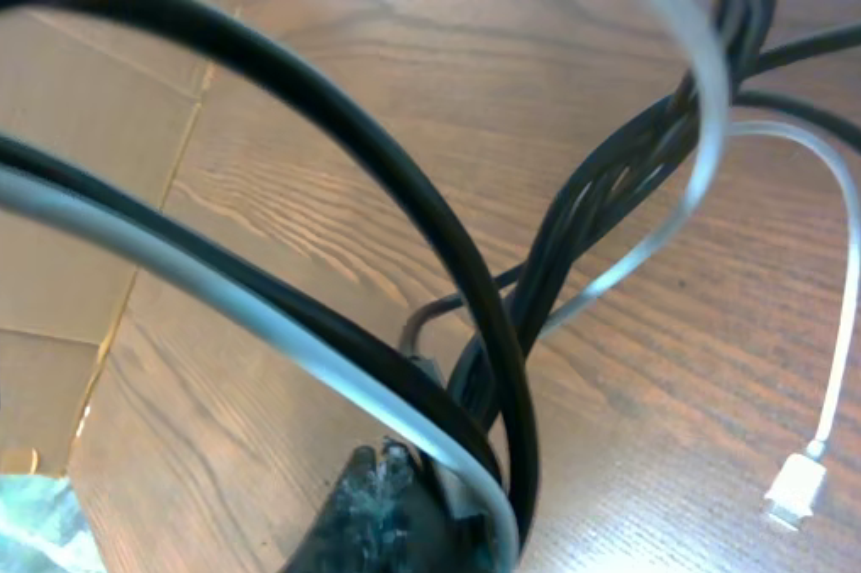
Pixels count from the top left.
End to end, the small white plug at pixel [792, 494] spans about 3.2 cm.
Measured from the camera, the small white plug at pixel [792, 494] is 23.4 cm away.
